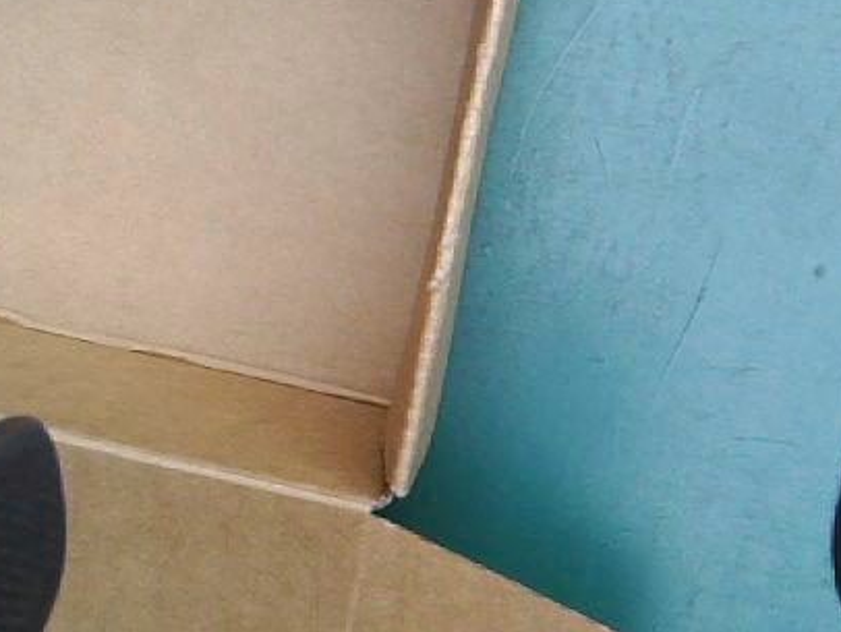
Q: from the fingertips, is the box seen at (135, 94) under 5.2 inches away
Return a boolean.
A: False
